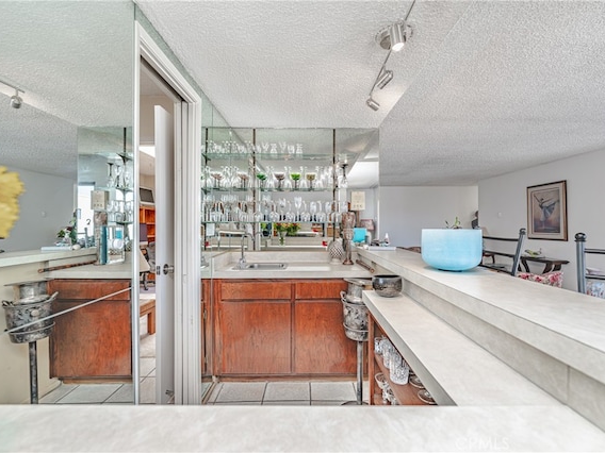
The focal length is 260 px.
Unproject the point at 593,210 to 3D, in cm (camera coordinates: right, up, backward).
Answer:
(489, 28, -426)

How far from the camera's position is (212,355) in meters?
2.25

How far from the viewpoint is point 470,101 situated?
2418mm

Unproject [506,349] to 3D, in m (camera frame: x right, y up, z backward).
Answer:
(0.64, -0.39, -0.81)

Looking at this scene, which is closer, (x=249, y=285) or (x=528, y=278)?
(x=249, y=285)

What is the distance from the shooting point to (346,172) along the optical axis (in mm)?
3130

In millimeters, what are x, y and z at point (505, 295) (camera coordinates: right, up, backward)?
(695, -235, -878)

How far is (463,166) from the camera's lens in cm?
548

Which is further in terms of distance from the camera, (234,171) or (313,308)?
(234,171)

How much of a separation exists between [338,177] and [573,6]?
2.08 metres

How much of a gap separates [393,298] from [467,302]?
653mm

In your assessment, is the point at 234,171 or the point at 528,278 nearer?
the point at 234,171

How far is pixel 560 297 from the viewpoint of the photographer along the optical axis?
2.74 ft

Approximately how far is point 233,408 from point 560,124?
14.3ft

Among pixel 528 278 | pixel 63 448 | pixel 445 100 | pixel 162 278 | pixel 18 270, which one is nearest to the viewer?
pixel 63 448

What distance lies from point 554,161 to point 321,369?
5.97m

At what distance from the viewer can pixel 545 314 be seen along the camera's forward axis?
69 cm

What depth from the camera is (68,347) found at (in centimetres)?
102

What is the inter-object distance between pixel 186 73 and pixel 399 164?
4.36 m

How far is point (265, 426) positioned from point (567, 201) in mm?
6619

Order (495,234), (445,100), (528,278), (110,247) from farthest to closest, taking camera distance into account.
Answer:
(495,234), (528,278), (445,100), (110,247)

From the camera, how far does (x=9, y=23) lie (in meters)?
0.82

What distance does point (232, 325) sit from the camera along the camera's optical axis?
2259 mm
